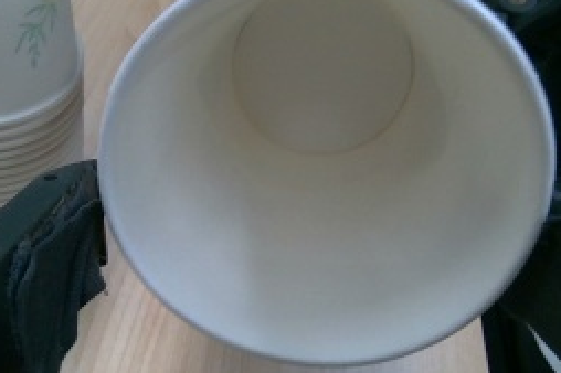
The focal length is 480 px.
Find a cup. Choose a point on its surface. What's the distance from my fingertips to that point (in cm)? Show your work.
Where the fingertips would meet: at (285, 189), depth ≈ 11.2 cm
Cup: at (325, 166), depth ≈ 14.4 cm
Forward = object depth - fingertip depth = 14.4 - 11.2 = 3.2 cm
Right of the fingertips ≈ 1.5 cm
Down from the fingertips ≈ -0.6 cm
Straight-line distance = √(forward² + right² + down²) = √(3.2² + 1.5² + (-0.6)²) = 3.6 cm
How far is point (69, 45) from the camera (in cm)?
16.4
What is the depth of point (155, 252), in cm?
9.1
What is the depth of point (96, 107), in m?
0.292
